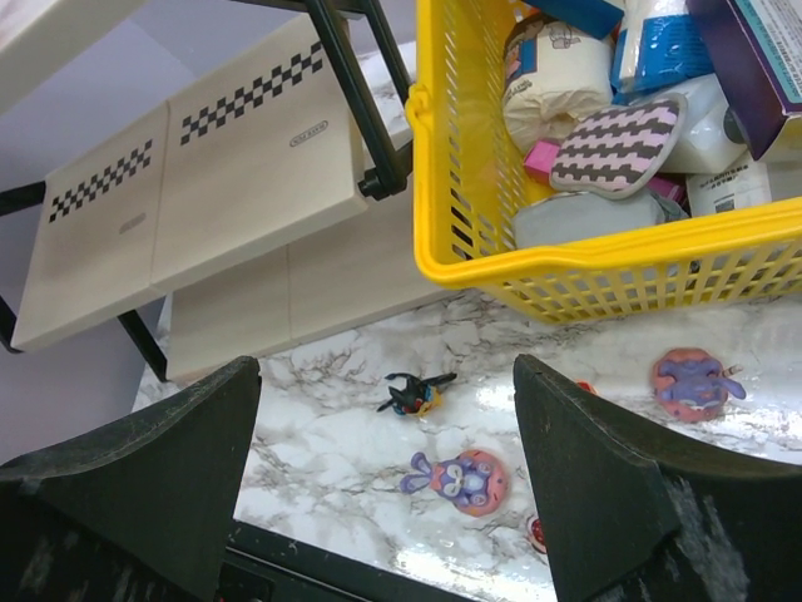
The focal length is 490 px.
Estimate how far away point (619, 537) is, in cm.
7.6
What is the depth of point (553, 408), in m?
0.11
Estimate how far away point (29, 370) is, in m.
0.68
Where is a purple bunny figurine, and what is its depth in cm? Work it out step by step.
Position in the image: (471, 479)
Opposite edges: (449, 501), (466, 451)
Size in the image = √((466 - 449)² + (501 - 451)²) = 53 px
Physical size ≈ 5.0 cm
Distance from the camera = focal length × physical size / size in the image = 490 × 5.0 / 53 = 46.2 cm
